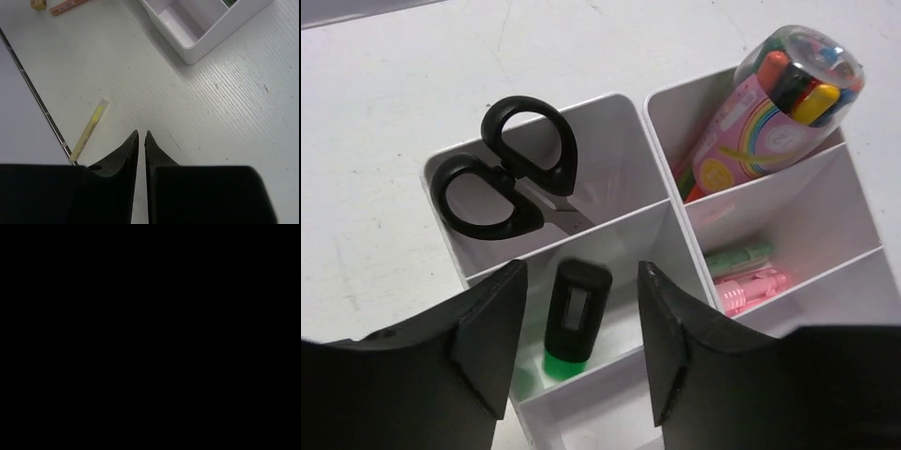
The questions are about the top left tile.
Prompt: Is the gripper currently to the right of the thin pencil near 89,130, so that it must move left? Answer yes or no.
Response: yes

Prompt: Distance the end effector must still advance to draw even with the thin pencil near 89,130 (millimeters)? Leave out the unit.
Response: 81

